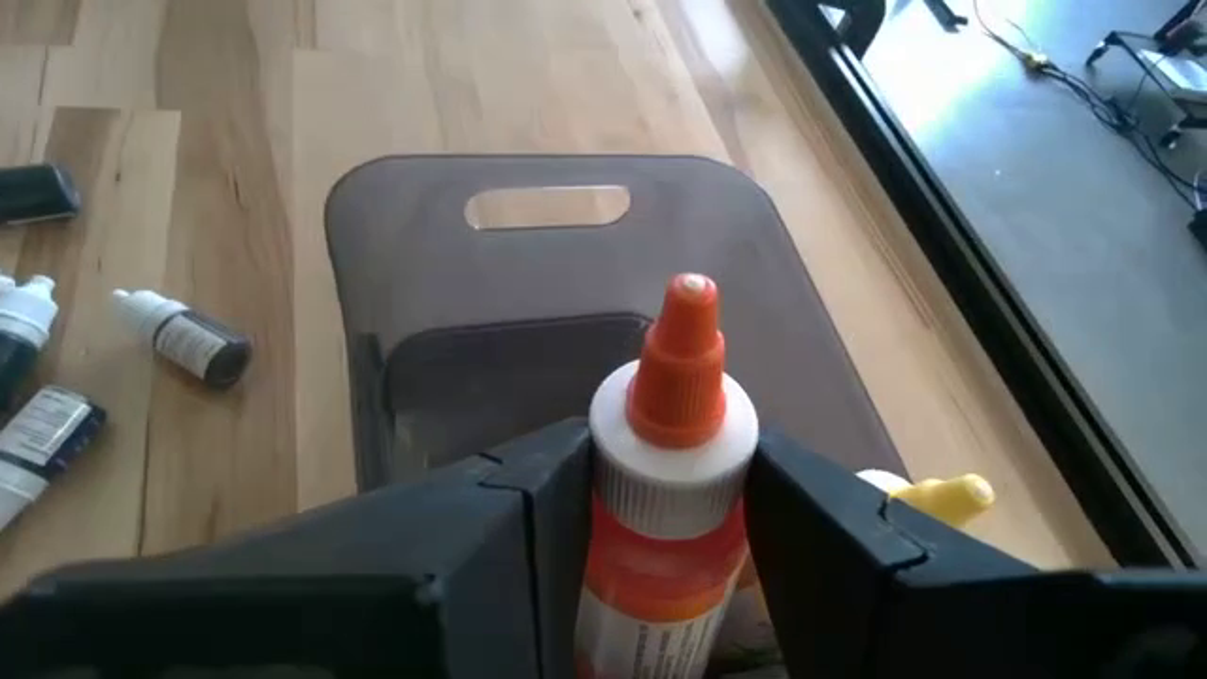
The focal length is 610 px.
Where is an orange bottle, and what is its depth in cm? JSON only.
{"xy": [672, 417], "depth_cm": 9.0}
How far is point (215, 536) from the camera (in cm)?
18.5
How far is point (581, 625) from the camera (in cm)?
11.0
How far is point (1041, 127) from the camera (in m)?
2.21
